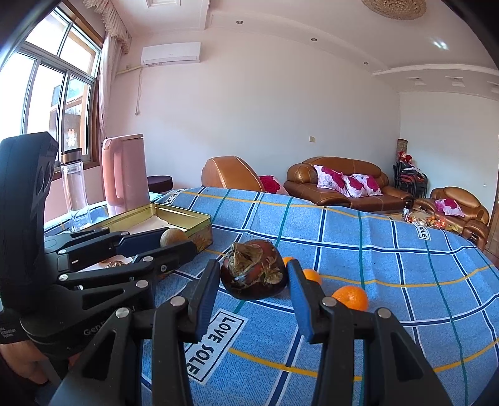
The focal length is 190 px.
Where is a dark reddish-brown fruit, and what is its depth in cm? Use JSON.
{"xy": [253, 269], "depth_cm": 11.0}
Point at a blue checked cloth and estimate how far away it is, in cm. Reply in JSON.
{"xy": [273, 367], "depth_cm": 13.6}
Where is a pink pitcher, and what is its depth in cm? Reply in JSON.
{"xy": [123, 158], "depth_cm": 38.5}
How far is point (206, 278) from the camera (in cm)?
9.7
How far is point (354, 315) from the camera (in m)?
0.067
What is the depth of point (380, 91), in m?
2.695
